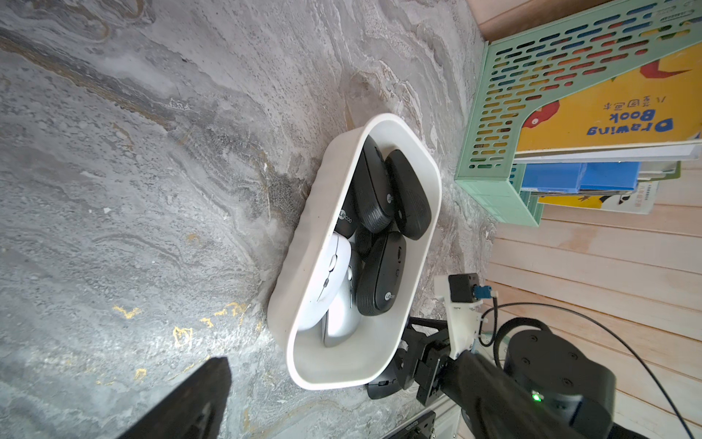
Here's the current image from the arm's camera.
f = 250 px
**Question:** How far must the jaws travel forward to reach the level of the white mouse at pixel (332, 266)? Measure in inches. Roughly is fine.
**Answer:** I'd say 5 inches.

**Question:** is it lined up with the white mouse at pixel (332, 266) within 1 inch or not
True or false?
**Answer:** False

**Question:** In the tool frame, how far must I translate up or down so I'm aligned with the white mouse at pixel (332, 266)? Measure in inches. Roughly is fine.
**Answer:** Move 2 inches down.

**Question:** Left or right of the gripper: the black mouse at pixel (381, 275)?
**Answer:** Confirmed: right.

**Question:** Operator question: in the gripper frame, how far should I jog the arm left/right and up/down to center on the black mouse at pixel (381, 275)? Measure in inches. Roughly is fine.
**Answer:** Go 2 inches right and 3 inches down.

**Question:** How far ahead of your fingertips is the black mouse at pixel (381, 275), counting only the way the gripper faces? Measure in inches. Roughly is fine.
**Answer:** 6 inches more.

